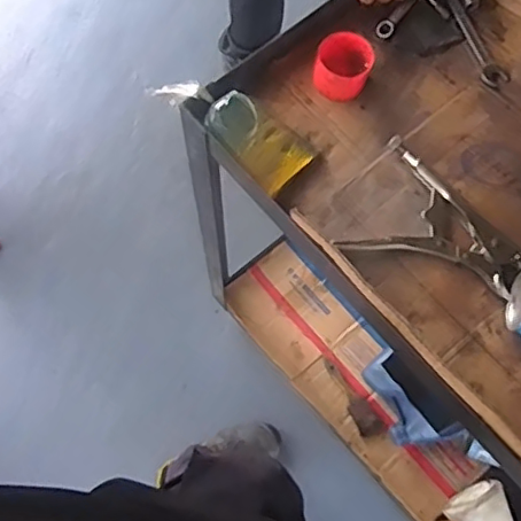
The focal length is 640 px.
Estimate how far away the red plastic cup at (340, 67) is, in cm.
79.1
